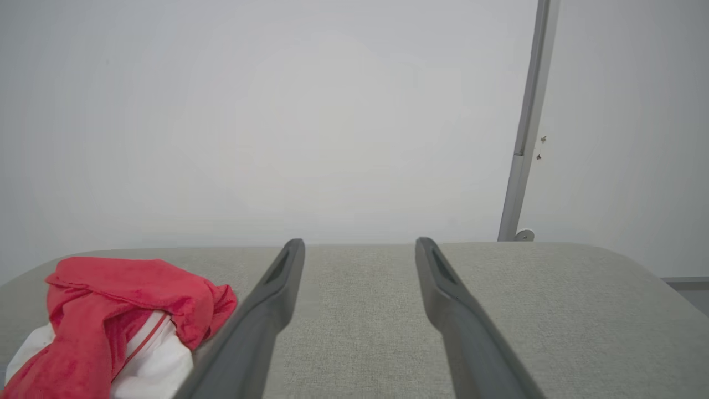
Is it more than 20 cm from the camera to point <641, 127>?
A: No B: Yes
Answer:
B
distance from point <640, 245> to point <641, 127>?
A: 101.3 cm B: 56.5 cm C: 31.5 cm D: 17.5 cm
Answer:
C
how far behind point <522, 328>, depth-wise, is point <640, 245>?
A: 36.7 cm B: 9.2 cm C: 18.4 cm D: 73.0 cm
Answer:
A
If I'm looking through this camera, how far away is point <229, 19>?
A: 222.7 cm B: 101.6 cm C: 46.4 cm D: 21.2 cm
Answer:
C
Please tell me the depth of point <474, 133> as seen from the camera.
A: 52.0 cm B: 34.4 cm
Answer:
A
